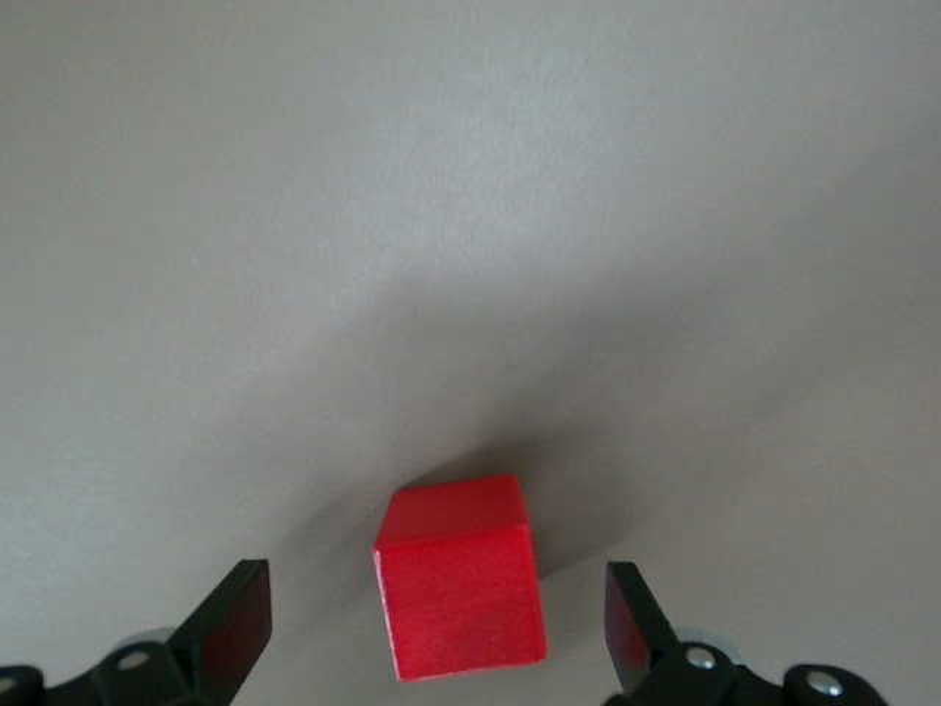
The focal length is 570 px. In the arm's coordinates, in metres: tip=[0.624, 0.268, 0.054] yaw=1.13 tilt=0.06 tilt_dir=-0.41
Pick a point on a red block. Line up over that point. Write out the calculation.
Red block: pixel (459, 596)
Where the gripper would land: (439, 570)
Gap right in the image: about 0.005 m
Gap up in the image: about -0.009 m
Image right, in the arm's axes = (cos(yaw), sin(yaw)) = (cos(1.13), sin(1.13)) = (0.427, 0.904)
Image up, in the arm's axes = (-sin(yaw), cos(yaw)) = (-0.904, 0.427)
Move = gap right * image right + gap up * image up = 0.005 * (0.427, 0.904) + (-0.009) * (-0.904, 0.427) = (0.010, 0.001) m
Goal = tip + move = (0.624, 0.268) + (0.010, 0.001) = (0.634, 0.269) m
Length of the move = sqrt(0.010^2 + 0.001^2) = 0.010 m
Lined up to begin with (within 0.02 m)? 0.010 < 0.02, so yes
